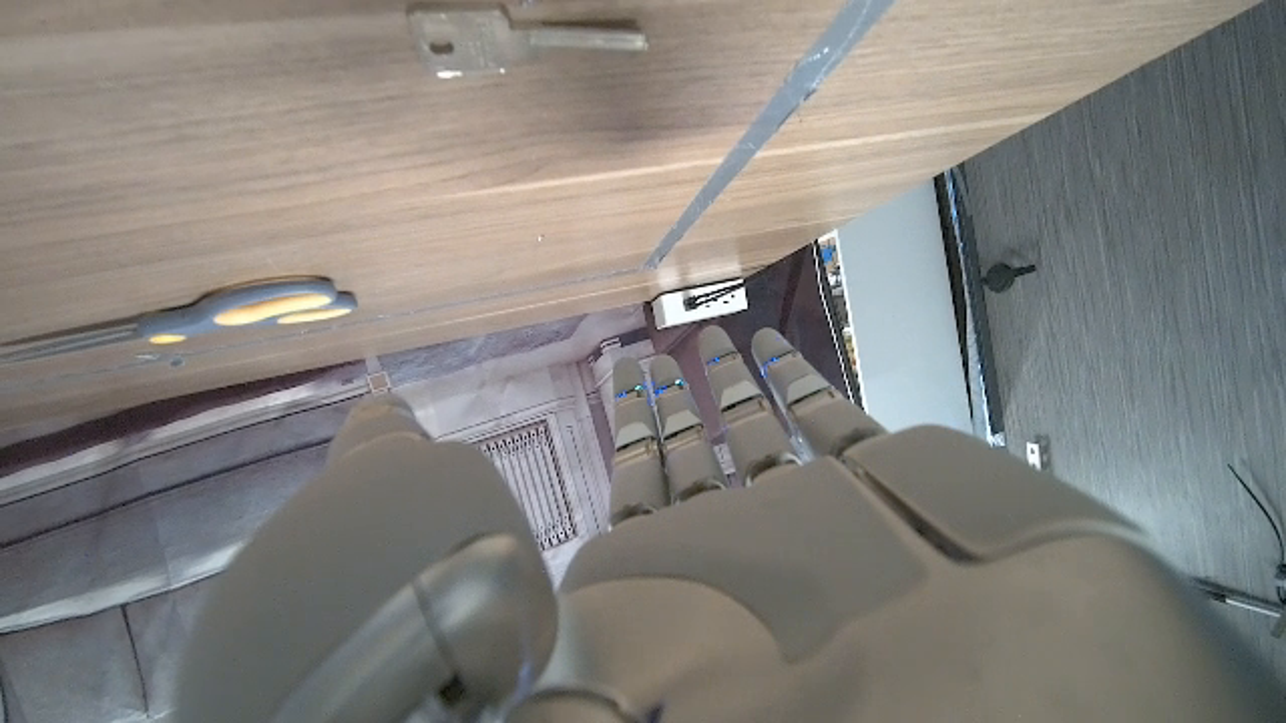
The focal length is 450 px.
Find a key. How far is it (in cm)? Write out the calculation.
Pixel: (519, 35)
Endpoints: (414, 41), (645, 48)
Size in pixels = √((645 − 414)² + (48 − 41)²) = 231 px
True size ≈ 6.9 cm
Depth = focal length × true size ÷ size in pixels = 450 × 6.9 ÷ 231 = 13.4 cm
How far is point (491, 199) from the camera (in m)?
0.239
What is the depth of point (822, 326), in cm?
83.6
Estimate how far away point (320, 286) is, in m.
0.293
